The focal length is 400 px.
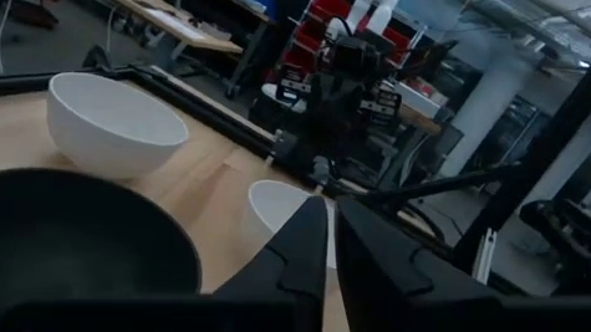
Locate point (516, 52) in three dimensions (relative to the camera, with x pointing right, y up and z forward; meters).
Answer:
(2.588, 1.323, 4.626)

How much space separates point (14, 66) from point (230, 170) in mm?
2641

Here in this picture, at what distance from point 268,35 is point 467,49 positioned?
236.7 cm

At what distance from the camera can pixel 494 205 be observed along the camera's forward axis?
0.760m

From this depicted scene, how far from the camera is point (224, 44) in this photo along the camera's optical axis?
104.73 inches

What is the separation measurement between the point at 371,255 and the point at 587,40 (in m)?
5.620

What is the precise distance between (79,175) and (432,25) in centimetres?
506.6

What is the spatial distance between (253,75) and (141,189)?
429.5 centimetres

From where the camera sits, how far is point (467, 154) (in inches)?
193.77

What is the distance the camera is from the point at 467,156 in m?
4.922

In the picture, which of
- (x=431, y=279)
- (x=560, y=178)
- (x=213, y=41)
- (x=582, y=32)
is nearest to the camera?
(x=431, y=279)

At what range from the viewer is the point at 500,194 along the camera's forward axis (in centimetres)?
75.4

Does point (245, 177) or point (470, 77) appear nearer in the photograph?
point (245, 177)

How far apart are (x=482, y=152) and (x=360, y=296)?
5.300m

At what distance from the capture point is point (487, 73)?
473.1 centimetres

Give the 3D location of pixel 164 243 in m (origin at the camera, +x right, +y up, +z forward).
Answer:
(-0.093, -0.055, 0.289)

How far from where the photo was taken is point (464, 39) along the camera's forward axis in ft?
15.436

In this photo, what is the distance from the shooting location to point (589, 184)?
4709mm

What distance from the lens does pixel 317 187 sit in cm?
77.7

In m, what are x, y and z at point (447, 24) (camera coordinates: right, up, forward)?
(1.803, 1.686, 4.701)

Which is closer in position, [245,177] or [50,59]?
[245,177]

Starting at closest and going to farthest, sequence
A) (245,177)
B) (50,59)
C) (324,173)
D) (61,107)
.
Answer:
(61,107), (245,177), (324,173), (50,59)
